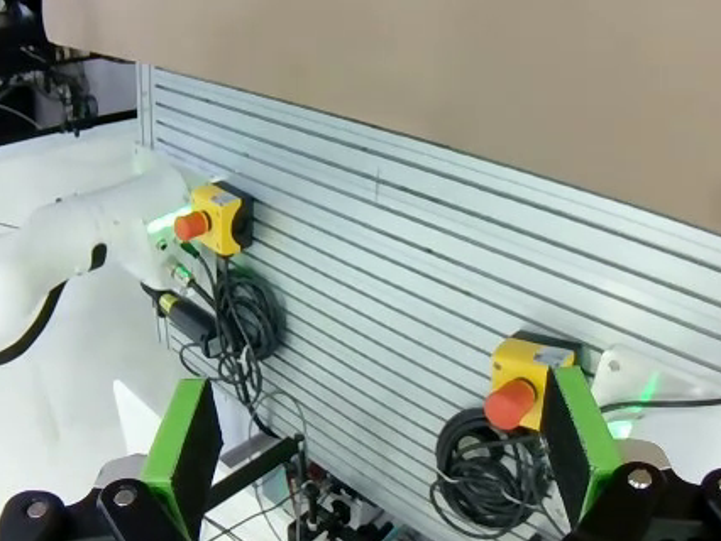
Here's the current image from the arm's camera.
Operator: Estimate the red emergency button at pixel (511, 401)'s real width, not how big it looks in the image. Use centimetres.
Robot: It's about 5.0 centimetres across.
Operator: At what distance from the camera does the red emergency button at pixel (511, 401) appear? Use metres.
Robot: 0.528 metres.
